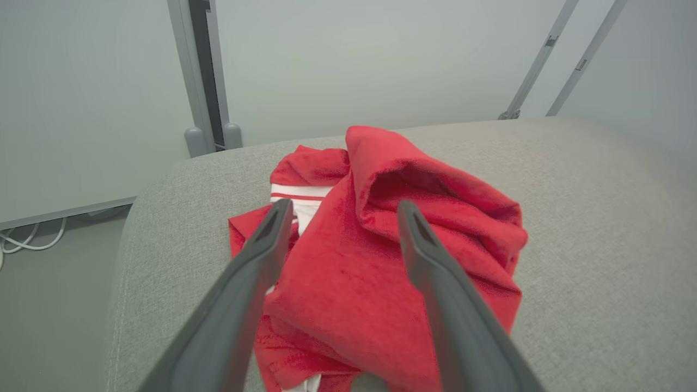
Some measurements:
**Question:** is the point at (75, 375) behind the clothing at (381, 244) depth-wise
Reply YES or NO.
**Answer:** YES.

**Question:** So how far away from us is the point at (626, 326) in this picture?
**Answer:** About 21.3 centimetres.

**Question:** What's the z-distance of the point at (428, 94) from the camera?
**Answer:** About 80.7 centimetres.

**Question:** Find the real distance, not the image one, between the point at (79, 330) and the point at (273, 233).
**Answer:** About 65.5 centimetres.

